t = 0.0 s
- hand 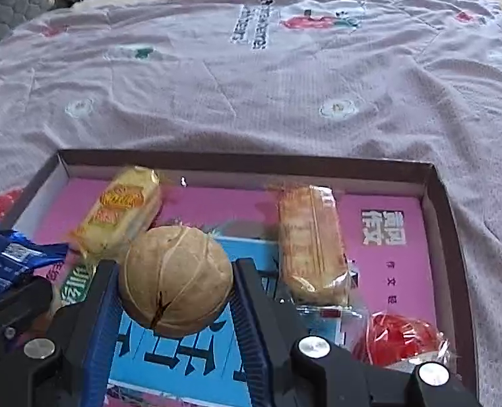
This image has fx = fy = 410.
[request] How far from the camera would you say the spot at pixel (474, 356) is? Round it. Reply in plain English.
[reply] Roughly 7 inches.
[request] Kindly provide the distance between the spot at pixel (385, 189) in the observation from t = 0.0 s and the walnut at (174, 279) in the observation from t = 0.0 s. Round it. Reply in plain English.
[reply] That's roughly 9 inches.
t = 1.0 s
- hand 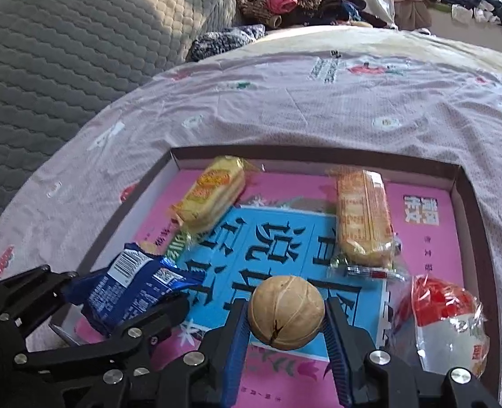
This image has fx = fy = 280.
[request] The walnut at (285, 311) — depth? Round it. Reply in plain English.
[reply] The walnut at (285, 311) sits about 4 inches away.
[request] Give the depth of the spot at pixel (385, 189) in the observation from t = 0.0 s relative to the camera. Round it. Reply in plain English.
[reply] That's 11 inches.
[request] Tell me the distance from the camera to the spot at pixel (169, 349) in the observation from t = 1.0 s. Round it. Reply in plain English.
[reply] 6 inches from the camera.
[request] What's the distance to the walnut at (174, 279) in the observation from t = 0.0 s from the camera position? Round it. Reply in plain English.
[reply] Around 4 inches.
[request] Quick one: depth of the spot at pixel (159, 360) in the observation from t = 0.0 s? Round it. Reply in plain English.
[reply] Somewhere near 8 inches.
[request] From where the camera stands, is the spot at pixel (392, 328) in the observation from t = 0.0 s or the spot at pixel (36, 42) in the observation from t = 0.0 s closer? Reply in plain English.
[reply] The spot at pixel (392, 328) in the observation from t = 0.0 s is nearer the lens.
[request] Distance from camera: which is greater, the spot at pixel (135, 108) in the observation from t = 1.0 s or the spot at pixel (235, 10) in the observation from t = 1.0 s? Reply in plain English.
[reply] Probably the spot at pixel (235, 10) in the observation from t = 1.0 s.
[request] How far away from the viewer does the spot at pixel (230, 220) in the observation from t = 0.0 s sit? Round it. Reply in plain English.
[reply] That's 11 inches.
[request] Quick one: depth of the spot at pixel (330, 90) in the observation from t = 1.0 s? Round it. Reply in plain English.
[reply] Roughly 15 inches.
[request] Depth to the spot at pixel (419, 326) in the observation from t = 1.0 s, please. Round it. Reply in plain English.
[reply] Around 4 inches.
